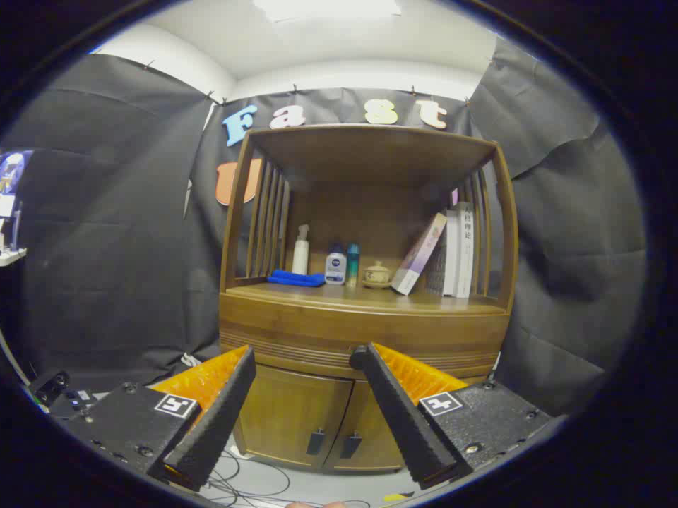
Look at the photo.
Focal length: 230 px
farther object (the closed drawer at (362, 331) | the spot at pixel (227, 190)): the spot at pixel (227, 190)
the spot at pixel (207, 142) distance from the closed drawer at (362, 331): 1402 millimetres
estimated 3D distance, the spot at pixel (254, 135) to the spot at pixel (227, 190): 751 millimetres
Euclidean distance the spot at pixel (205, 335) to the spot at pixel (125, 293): 515 millimetres
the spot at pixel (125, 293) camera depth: 671 millimetres
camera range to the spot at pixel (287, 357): 352 millimetres
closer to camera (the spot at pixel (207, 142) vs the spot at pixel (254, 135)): the spot at pixel (254, 135)
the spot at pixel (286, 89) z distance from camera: 918 millimetres
